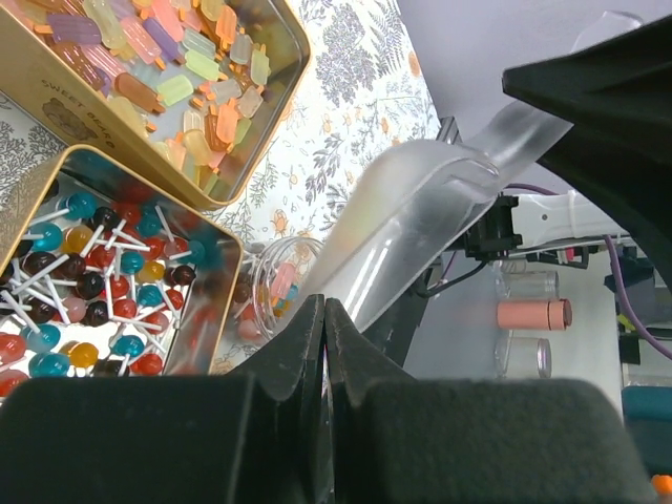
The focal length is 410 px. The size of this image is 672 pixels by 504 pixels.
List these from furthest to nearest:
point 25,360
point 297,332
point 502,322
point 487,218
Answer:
point 502,322 → point 487,218 → point 25,360 → point 297,332

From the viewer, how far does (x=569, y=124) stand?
0.194m

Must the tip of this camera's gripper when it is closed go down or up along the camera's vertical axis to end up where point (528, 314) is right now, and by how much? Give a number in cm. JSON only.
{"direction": "down", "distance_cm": 11.0}

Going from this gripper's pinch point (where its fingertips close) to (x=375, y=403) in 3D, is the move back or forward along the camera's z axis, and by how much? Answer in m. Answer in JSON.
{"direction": "back", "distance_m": 0.116}

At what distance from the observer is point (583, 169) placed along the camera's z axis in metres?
0.190

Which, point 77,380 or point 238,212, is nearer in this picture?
point 77,380

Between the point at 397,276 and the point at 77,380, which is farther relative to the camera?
the point at 397,276

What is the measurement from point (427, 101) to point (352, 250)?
1.975ft

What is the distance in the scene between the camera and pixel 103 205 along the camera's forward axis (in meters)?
0.236

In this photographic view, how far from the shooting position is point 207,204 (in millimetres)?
242

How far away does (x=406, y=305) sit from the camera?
22.01 inches

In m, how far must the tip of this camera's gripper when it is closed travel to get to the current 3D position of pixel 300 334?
0.046

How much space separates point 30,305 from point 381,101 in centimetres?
47.3

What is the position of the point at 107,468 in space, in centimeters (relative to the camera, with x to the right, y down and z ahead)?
(-1.6, 1.5, 3.0)

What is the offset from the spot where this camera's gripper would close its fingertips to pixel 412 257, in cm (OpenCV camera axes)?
(3.8, -1.7, 3.1)

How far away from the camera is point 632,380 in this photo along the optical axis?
98.54 inches

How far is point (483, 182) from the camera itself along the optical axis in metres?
0.177

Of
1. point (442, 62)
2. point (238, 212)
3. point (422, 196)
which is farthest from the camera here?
point (442, 62)

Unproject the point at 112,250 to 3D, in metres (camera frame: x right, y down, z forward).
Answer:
(-0.122, -0.003, 0.233)

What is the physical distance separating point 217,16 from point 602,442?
354 mm

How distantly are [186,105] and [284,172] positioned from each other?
0.373 ft

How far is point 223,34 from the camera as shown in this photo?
12.25 inches

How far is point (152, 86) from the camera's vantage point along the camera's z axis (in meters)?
0.267

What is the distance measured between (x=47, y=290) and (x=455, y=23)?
2.238 feet

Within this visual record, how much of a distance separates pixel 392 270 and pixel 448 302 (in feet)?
1.794

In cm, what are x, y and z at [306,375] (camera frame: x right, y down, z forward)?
(-0.4, 2.3, 8.0)

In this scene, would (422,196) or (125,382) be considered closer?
(125,382)
